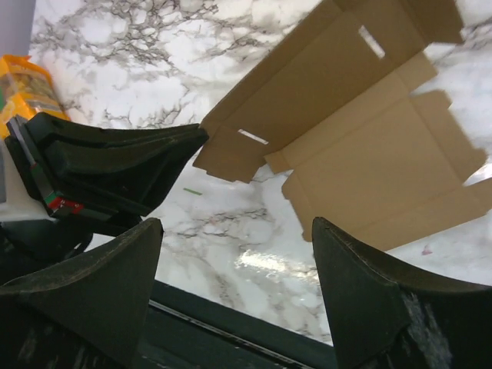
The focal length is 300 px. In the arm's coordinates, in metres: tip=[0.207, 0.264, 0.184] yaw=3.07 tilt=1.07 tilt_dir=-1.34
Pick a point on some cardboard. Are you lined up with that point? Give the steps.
Cardboard: pixel (381, 159)
Going straight down, the gripper lands at: (325, 222)
Gap right in the image ≈ 0.056 m
Gap up in the image ≈ 0.053 m
Image right, in the arm's axes = (cos(yaw), sin(yaw)) = (cos(3.07), sin(3.07)) = (-0.997, 0.072)
Image up, in the arm's axes = (-sin(yaw), cos(yaw)) = (-0.072, -0.997)
Move = gap right × image right + gap up × image up = 0.056 × (-0.997, 0.072) + 0.053 × (-0.072, -0.997) = (-0.060, -0.049) m
Target = tip + move = (0.207, 0.264) + (-0.060, -0.049) = (0.147, 0.215) m
Length of the move = √((-0.060)² + (-0.049)²) = 0.077 m
Lined up (within 0.02 m)? 0.077 ≥ 0.02, so no
